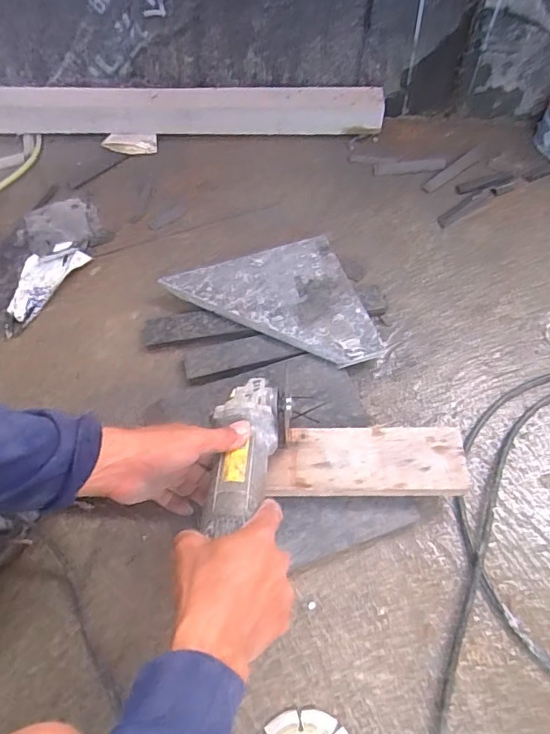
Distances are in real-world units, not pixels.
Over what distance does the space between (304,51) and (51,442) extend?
87.8 centimetres

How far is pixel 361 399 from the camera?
693 mm

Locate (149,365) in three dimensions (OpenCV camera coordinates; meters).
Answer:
(-0.183, -0.001, 0.737)

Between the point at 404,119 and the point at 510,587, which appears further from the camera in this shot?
the point at 404,119

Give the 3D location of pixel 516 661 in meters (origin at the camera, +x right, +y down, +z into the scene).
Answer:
(0.252, 0.308, 0.530)

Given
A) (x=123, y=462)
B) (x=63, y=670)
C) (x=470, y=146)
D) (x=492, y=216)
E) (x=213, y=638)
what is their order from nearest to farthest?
(x=213, y=638), (x=123, y=462), (x=63, y=670), (x=492, y=216), (x=470, y=146)

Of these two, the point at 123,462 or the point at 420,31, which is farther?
the point at 420,31

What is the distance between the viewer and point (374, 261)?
818 millimetres

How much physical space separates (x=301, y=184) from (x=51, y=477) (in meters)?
0.712

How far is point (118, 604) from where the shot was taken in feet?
1.866

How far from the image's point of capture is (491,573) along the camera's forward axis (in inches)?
22.64

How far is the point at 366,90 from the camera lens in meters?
0.963

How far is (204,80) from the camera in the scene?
1.015 meters

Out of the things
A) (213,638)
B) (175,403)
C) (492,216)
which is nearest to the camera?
(213,638)

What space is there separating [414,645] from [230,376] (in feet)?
1.285

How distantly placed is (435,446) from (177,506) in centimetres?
30.8

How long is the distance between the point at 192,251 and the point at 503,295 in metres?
0.501

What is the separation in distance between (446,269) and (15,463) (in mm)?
683

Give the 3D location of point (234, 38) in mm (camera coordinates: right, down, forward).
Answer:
(-77, -618, 952)

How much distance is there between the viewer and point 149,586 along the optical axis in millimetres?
577

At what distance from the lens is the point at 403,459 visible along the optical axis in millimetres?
597

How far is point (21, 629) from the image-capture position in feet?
1.825

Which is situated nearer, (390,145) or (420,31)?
(420,31)
